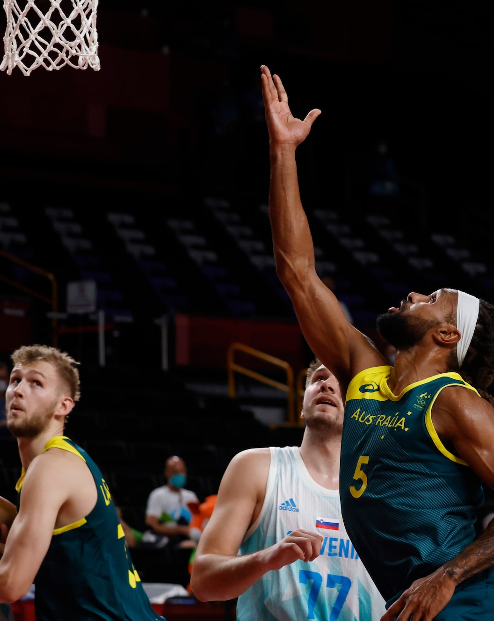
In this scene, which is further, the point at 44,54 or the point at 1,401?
the point at 1,401

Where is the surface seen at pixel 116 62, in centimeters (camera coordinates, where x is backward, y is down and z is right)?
(-2108, -426, -225)

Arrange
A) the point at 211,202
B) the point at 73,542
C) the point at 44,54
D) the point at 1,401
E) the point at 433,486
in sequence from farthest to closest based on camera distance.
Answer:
the point at 211,202, the point at 1,401, the point at 44,54, the point at 73,542, the point at 433,486

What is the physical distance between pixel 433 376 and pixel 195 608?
18.8 ft

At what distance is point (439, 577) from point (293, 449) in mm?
1493

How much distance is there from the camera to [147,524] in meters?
11.1

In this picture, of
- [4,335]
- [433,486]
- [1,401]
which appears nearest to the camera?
[433,486]

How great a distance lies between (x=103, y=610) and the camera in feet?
13.9

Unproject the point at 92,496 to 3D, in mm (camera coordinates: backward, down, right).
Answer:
(-4243, 638, -531)

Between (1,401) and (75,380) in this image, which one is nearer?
(75,380)

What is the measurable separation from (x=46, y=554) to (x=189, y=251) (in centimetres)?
1554

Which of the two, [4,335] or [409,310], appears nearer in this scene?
[409,310]

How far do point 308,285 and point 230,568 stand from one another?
3.43ft

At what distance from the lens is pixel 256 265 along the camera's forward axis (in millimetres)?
19662

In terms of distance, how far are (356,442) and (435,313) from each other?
0.48 metres

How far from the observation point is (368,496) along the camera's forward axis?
11.9ft

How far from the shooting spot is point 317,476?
475cm

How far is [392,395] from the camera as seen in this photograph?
371 centimetres

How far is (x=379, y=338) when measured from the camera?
57.7 feet

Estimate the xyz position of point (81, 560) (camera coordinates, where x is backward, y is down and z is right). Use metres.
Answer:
(-4.21, 0.85, -0.56)

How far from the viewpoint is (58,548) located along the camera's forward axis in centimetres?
421

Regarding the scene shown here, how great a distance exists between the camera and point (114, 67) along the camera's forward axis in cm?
2107

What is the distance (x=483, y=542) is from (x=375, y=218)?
19.5 meters
